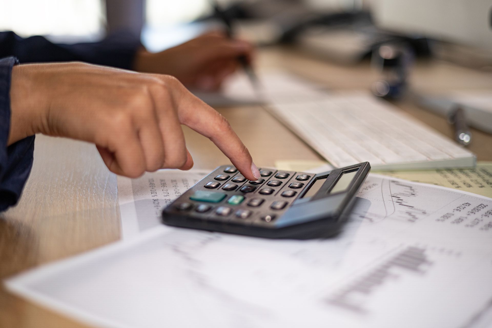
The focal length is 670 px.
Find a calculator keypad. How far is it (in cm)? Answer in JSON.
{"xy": [243, 196], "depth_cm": 45.2}
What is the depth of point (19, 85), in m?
0.462
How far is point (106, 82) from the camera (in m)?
0.454
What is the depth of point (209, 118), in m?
0.475
